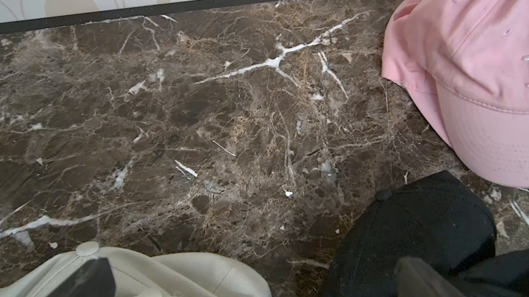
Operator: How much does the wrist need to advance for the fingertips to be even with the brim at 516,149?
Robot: I'd say 189 mm.
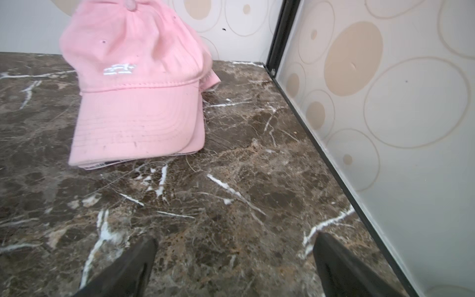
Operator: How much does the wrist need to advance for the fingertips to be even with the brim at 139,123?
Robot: I'd say 97 mm.
